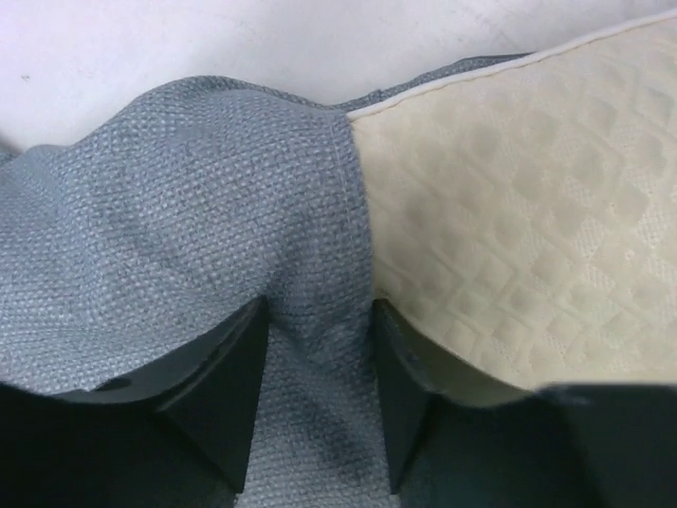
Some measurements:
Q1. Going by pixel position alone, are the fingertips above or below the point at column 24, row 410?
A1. above

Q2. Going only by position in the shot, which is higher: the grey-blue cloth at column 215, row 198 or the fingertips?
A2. the grey-blue cloth at column 215, row 198

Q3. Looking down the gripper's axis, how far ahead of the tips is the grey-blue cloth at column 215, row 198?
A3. roughly 0.8 inches

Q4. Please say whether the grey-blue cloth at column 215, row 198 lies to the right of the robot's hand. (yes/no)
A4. no

